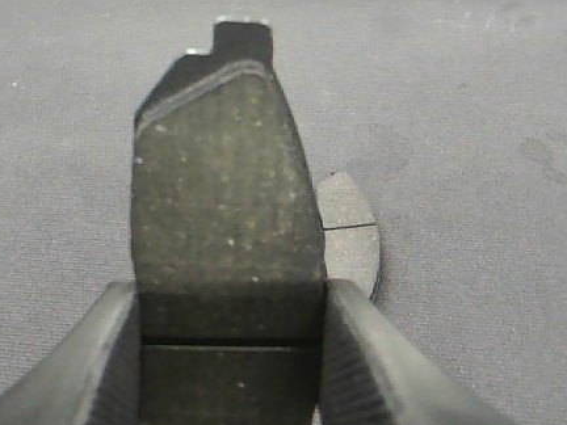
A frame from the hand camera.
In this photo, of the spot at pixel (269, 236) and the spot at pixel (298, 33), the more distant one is the spot at pixel (298, 33).
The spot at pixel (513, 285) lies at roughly 39.0 centimeters from the camera.
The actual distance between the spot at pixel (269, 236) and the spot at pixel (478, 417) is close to 4.8 centimeters.
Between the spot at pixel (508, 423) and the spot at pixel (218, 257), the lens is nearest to the spot at pixel (508, 423).
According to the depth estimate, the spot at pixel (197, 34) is 58.5 centimeters from the camera.
